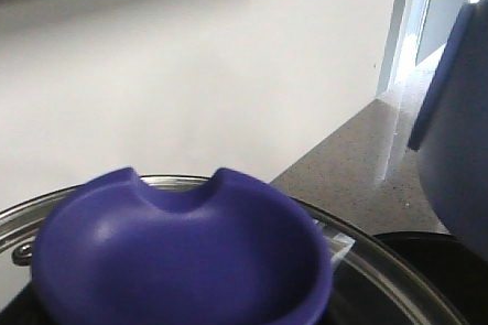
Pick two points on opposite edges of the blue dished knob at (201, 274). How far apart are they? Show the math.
Actual size ≈ 5.2 cm
Edge pixels: (32, 273), (332, 276)
Size in pixels = √((332 - 32)² + (276 - 273)²) = 300 px
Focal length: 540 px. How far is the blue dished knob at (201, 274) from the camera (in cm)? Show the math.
Distance = focal length × actual size / size in pixels = 540 × 5.2 / 300 = 9.4 cm
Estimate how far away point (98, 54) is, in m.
0.367
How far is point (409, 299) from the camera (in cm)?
16.3
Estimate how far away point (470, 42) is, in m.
0.223
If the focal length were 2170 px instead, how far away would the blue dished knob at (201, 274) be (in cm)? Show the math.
Distance = focal length × actual size / size in pixels = 2170 × 5.2 / 300 = 37.6 cm
